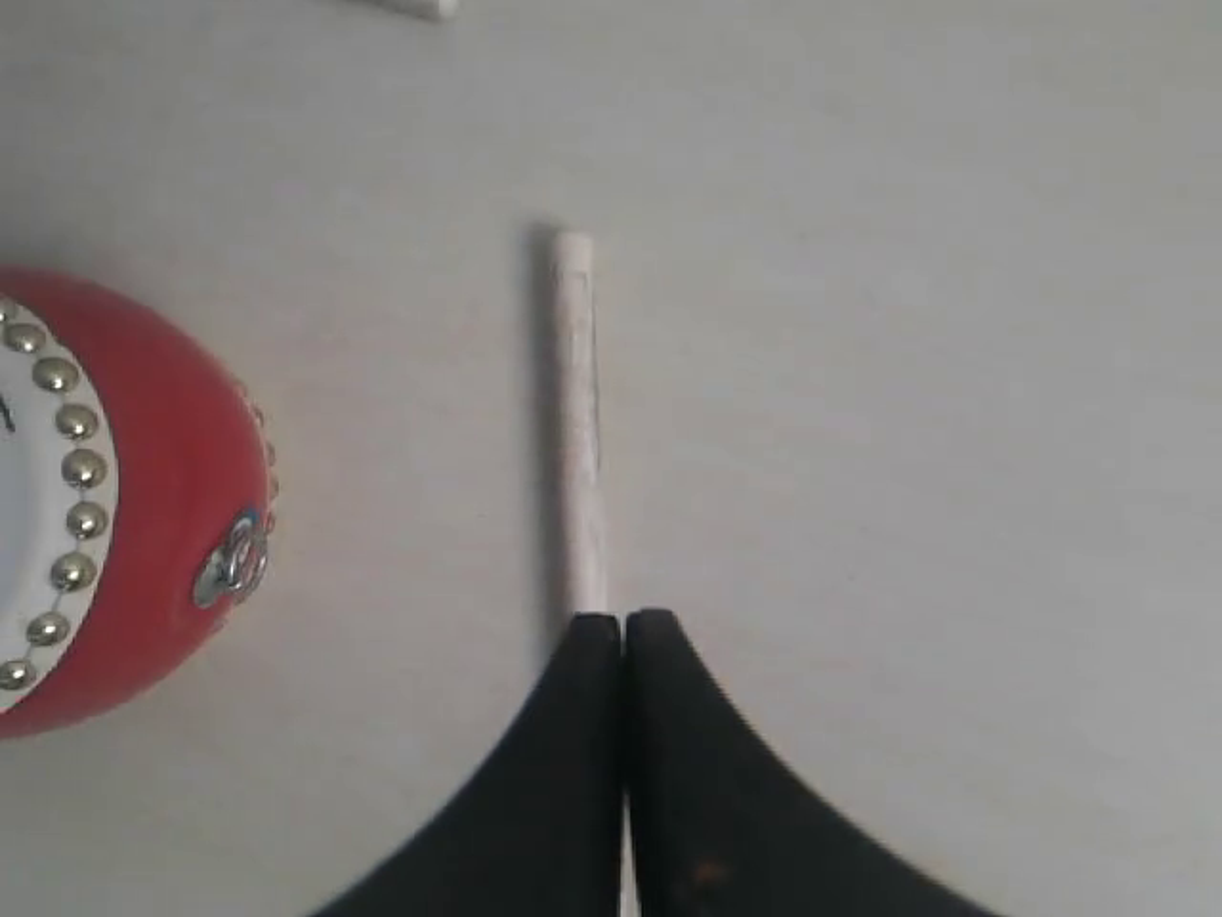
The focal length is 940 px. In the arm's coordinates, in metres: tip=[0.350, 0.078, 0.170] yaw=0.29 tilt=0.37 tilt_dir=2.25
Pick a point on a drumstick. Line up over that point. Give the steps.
Drumstick: pixel (583, 516)
Where the gripper would land: (686, 513)
Error right in the image ≈ -0.034 m
Error up in the image ≈ -0.002 m
Image right, in the arm's axes = (cos(yaw), sin(yaw)) = (cos(0.29), sin(0.29)) = (0.958, 0.286)
Image up, in the arm's axes = (-sin(yaw), cos(yaw)) = (-0.286, 0.958)
Move = error right · image right + error up · image up = -0.034 · (0.958, 0.286) + (-0.002) · (-0.286, 0.958) = (-0.032, -0.012) m
Goal = tip + move = (0.350, 0.078) + (-0.032, -0.012) = (0.318, 0.066) m
Distance to move = √((-0.032)² + (-0.012)²) = 0.034 m
Lined up before moving (within 0.02 m)? 0.034 ≥ 0.02, so no
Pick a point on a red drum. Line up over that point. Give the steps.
Red drum: pixel (138, 486)
Where the gripper would land: (686, 513)
Error right in the image ≈ -0.135 m
Error up in the image ≈ 0.012 m
Image right, in the arm's axes = (cos(yaw), sin(yaw)) = (cos(0.29), sin(0.29)) = (0.958, 0.286)
Image up, in the arm's axes = (-sin(yaw), cos(yaw)) = (-0.286, 0.958)
Move = error right · image right + error up · image up = -0.135 · (0.958, 0.286) + 0.012 · (-0.286, 0.958) = (-0.133, -0.027) m
Goal = tip + move = (0.350, 0.078) + (-0.133, -0.027) = (0.217, 0.051) m
Distance to move = √((-0.133)² + (-0.027)²) = 0.136 m
Lined up before moving (within 0.02 m)? 0.136 ≥ 0.02, so no
